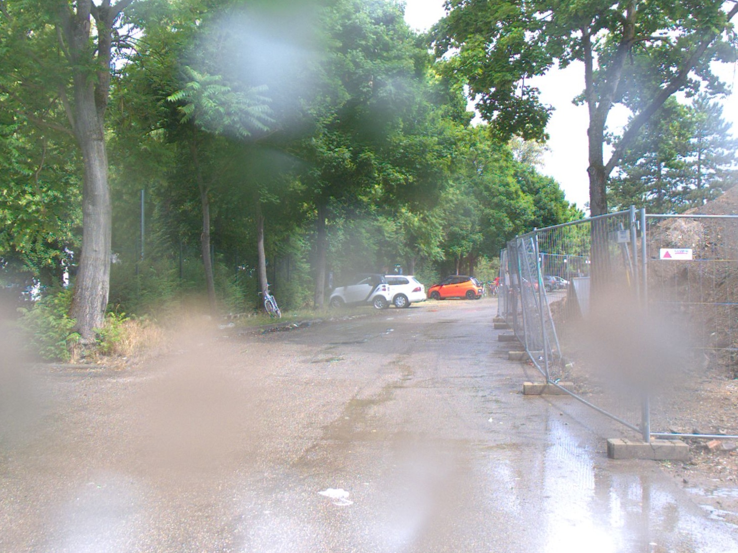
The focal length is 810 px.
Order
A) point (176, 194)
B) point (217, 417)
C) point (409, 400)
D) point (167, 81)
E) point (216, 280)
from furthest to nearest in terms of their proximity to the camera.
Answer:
1. point (216, 280)
2. point (176, 194)
3. point (167, 81)
4. point (409, 400)
5. point (217, 417)

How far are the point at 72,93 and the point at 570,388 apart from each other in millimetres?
9596

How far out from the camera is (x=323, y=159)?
77.5ft

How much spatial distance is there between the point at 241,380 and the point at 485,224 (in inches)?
2089

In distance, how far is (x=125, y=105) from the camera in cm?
1640

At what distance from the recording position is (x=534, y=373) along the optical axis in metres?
12.2

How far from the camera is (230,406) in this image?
9.51 metres

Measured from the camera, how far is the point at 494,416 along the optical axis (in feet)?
28.5

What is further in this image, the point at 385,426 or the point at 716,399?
the point at 716,399

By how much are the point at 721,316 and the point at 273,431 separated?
1074cm

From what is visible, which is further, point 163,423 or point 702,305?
point 702,305

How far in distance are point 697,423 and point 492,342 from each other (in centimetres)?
859

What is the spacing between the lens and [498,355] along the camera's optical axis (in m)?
14.3

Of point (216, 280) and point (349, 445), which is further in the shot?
point (216, 280)

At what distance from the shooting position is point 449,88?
14.4m

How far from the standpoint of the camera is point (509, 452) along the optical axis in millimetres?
6870

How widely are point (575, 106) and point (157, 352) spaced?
11187 millimetres

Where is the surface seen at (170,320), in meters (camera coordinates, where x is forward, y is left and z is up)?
(18.11, 4.47, -0.94)

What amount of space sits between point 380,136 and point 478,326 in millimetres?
7014

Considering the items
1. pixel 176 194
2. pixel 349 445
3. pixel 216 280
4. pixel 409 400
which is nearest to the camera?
pixel 349 445

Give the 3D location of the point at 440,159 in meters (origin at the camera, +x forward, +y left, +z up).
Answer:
(27.80, -2.44, 3.83)

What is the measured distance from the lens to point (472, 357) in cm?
1396

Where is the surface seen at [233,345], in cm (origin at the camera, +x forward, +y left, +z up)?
(1687, 285, -137)
